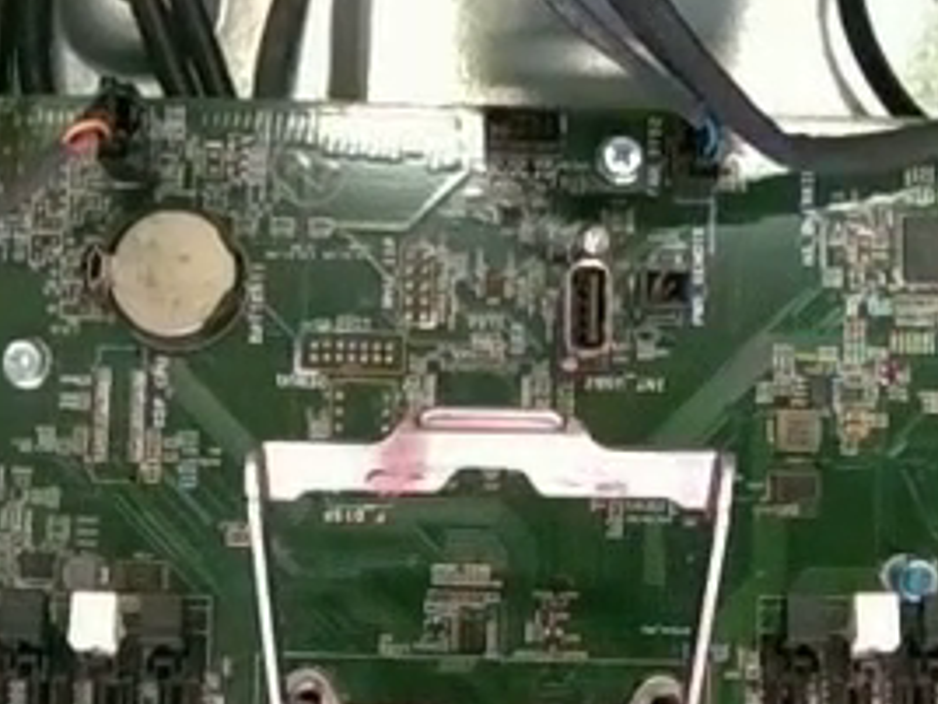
Does the coin battery come in wider than 0.43 inches? (Y/N)
Y.
If the camera stays put, does the coin battery need to go right or left to end up horizontally centred?
Right.
